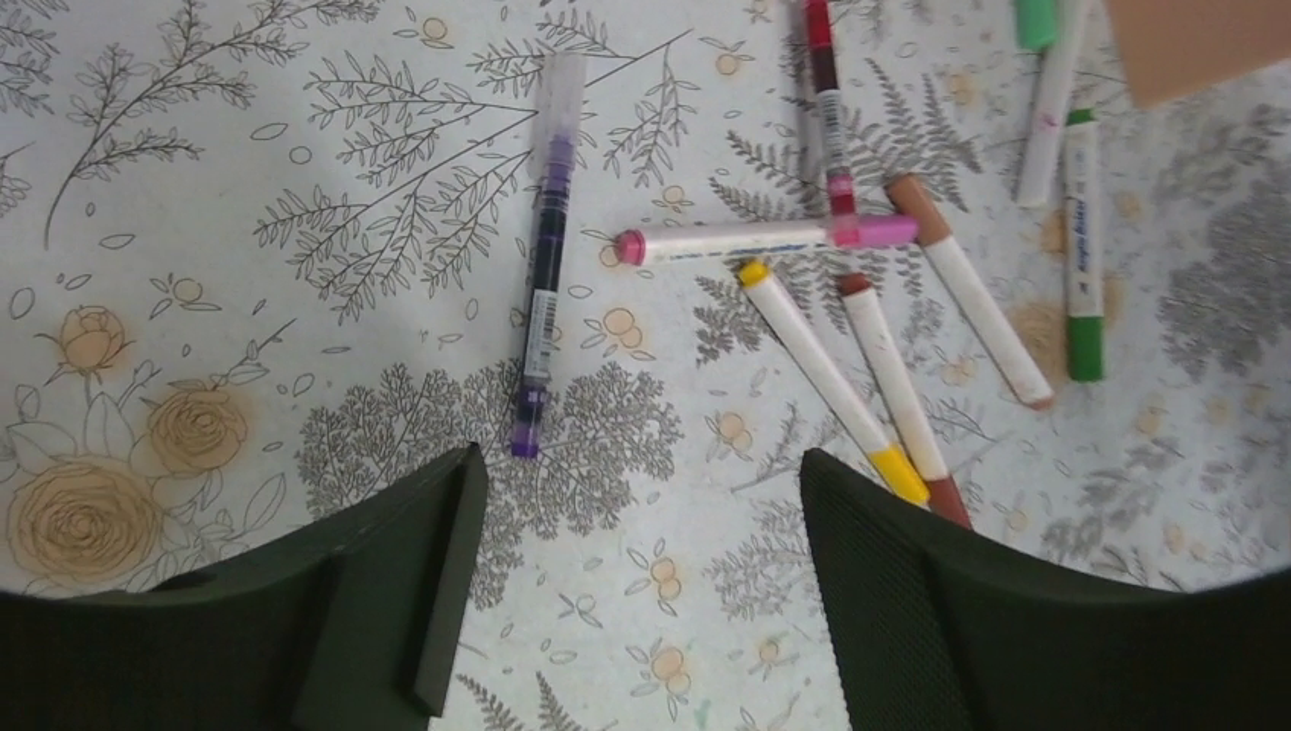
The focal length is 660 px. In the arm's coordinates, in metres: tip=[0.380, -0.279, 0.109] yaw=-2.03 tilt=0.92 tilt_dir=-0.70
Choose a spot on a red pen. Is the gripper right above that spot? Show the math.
Red pen: pixel (841, 227)
Going straight down, the gripper lands at: (564, 425)
Gap right in the image ≈ 0.101 m
Gap up in the image ≈ 0.074 m
Image right, in the arm's axes = (cos(yaw), sin(yaw)) = (cos(-2.03), sin(-2.03)) = (-0.443, -0.896)
Image up, in the arm's axes = (-sin(yaw), cos(yaw)) = (0.896, -0.443)
Move = gap right × image right + gap up × image up = 0.101 × (-0.443, -0.896) + 0.074 × (0.896, -0.443) = (0.022, -0.123) m
Goal = tip + move = (0.380, -0.279) + (0.022, -0.123) = (0.402, -0.402) m
Distance to move = √(0.022² + (-0.123)²) = 0.125 m
Lined up (within 0.02 m)? 0.125 ≥ 0.02, so no
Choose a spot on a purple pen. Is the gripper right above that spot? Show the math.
Purple pen: pixel (567, 64)
Going straight down, the gripper lands at: (564, 425)
Gap right in the image ≈ -0.001 m
Gap up in the image ≈ 0.127 m
Image right, in the arm's axes = (cos(yaw), sin(yaw)) = (cos(-2.03), sin(-2.03)) = (-0.443, -0.896)
Image up, in the arm's axes = (-sin(yaw), cos(yaw)) = (0.896, -0.443)
Move = gap right × image right + gap up × image up = -0.001 × (-0.443, -0.896) + 0.127 × (0.896, -0.443) = (0.114, -0.055) m
Goal = tip + move = (0.380, -0.279) + (0.114, -0.055) = (0.494, -0.334) m
Distance to move = √(0.114² + (-0.055)²) = 0.127 m
Lined up (within 0.02 m)? 0.127 ≥ 0.02, so no
